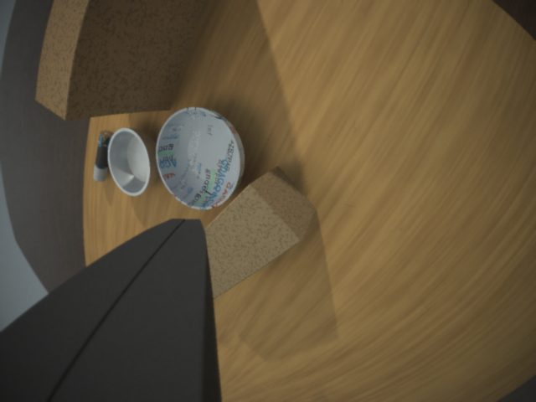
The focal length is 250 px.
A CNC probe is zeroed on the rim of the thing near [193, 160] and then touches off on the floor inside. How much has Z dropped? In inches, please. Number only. 1.0
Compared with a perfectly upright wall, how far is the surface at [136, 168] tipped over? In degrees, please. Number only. 90
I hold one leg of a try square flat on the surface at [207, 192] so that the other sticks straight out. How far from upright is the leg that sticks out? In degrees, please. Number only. 43
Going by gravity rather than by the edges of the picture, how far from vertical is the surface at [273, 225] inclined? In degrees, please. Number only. 90
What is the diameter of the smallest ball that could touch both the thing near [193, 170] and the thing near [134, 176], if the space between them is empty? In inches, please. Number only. 0.6
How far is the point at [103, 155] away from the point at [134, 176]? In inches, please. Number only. 2.1
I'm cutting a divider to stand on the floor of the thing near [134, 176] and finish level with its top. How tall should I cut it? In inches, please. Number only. 0.8
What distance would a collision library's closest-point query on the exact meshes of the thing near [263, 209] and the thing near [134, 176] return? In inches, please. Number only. 2.9
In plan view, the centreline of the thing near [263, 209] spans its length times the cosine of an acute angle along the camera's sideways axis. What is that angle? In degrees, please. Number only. 45
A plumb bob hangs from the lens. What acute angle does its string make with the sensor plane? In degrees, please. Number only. 62
